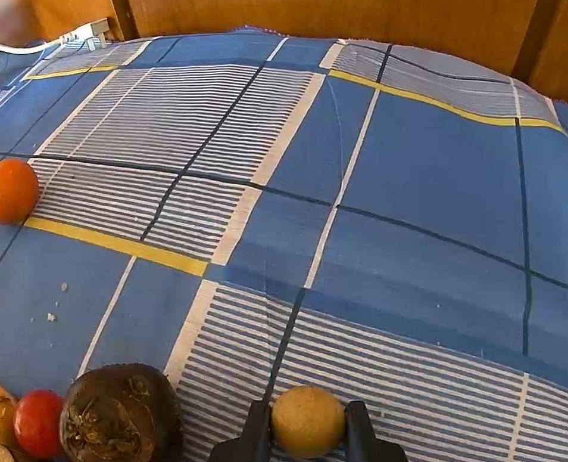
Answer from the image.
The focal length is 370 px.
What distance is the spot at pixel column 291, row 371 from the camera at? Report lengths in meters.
0.122 m.
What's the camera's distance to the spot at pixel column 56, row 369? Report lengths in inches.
5.0 in.
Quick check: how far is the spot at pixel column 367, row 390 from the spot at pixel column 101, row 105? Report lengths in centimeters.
25.8 cm.
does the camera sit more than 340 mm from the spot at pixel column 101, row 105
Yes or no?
No.
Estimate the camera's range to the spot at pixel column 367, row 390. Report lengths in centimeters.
11.6 cm.
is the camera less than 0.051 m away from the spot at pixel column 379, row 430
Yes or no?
No.
